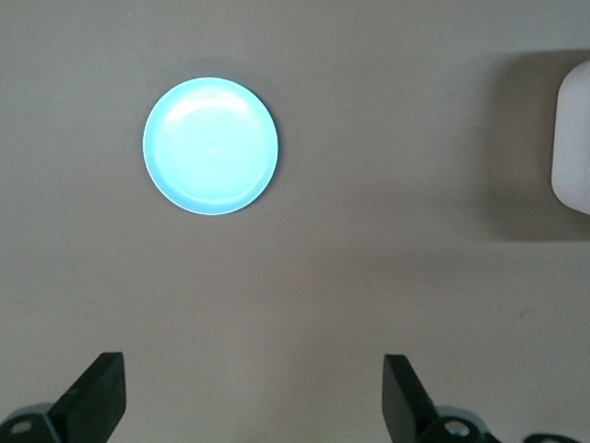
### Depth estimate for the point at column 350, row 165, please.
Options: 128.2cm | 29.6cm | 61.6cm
61.6cm

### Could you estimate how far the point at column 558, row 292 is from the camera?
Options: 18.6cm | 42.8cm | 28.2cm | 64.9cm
64.9cm

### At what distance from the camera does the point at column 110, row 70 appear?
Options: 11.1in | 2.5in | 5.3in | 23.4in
23.4in

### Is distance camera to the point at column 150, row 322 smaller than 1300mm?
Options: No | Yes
Yes

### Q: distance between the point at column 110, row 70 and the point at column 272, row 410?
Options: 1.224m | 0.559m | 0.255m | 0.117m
0.559m

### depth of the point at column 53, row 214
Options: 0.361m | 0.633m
0.633m

